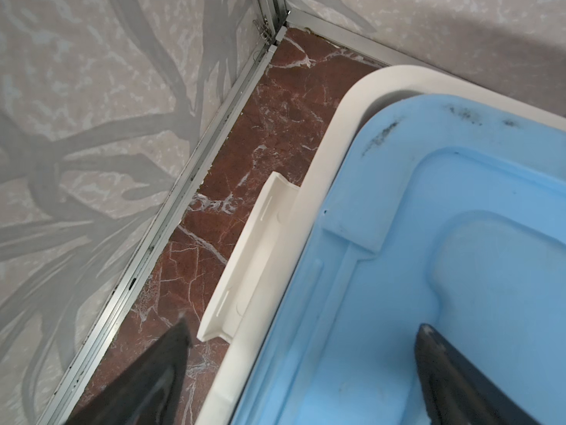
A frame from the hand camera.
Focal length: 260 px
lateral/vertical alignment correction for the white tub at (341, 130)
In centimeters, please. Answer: Right: 2.2 centimetres; up: 5.5 centimetres.
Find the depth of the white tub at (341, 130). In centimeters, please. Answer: 12.9 centimetres.
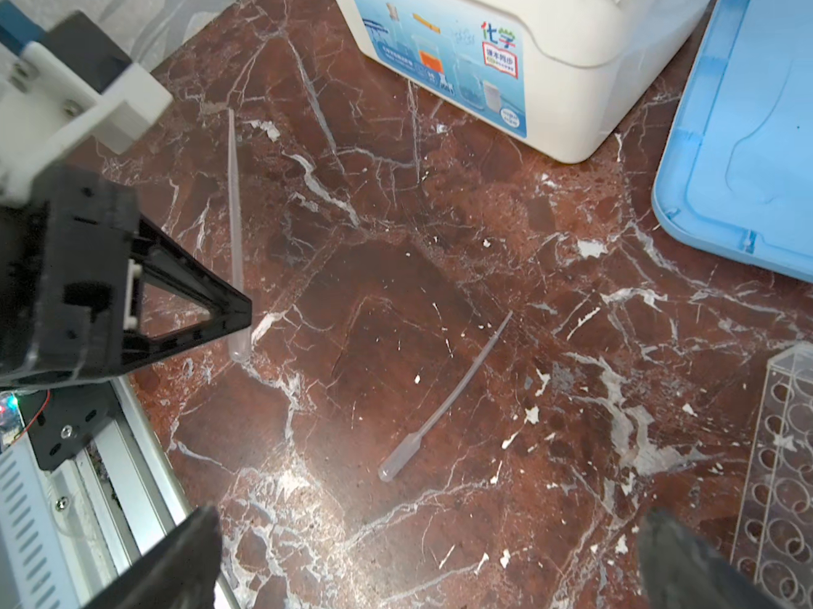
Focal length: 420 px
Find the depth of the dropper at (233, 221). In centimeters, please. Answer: 40.2 centimetres.
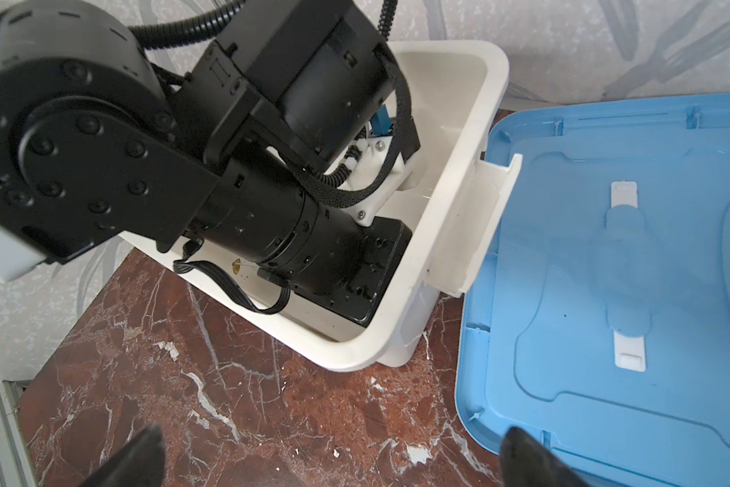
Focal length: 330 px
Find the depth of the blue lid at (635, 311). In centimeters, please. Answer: 27.4 centimetres.
